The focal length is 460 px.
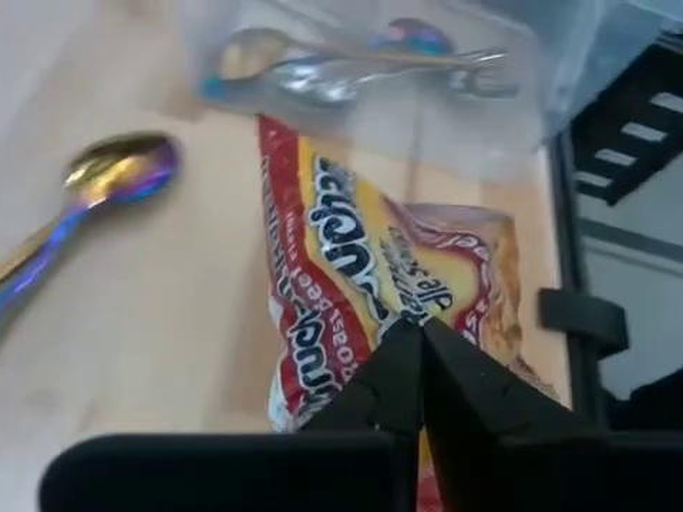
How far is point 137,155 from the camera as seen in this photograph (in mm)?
245

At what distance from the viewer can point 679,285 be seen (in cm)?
143.9

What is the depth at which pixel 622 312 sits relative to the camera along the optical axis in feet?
0.865

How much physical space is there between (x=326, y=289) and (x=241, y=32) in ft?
0.878

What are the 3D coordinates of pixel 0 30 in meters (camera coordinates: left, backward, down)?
(0.195, -0.282, -0.129)

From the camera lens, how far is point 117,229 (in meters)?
0.238

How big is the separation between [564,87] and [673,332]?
135.9 cm

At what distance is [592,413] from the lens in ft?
0.783

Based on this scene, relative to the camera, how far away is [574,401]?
24.0 centimetres

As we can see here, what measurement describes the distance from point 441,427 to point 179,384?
158 mm

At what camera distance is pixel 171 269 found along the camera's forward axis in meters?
0.233

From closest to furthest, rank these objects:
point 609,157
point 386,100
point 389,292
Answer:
point 389,292 → point 386,100 → point 609,157

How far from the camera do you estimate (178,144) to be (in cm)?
26.8

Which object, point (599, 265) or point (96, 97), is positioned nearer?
point (96, 97)

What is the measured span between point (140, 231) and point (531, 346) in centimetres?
21.7

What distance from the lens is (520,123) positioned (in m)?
0.336

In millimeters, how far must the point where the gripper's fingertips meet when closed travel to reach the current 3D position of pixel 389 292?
16

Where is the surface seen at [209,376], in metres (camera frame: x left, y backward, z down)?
(0.059, -0.213, 0.054)

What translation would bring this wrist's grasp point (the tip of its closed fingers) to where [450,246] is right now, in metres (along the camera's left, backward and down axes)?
(-0.015, -0.038, -0.023)

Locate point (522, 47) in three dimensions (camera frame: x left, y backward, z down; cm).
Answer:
(-15.0, -36.9, -17.3)

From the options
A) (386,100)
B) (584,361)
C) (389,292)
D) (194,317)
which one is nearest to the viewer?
(389,292)

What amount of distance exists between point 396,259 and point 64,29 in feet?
0.920

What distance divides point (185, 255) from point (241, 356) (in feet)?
0.196

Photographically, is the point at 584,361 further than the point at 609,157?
No

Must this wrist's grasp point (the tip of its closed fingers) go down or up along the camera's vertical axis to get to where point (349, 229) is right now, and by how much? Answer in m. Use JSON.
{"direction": "up", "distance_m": 0.027}

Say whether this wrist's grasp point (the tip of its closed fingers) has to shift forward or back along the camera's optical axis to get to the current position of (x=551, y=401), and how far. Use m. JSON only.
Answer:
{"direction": "back", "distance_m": 0.044}

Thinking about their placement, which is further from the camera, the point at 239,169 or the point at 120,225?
the point at 239,169
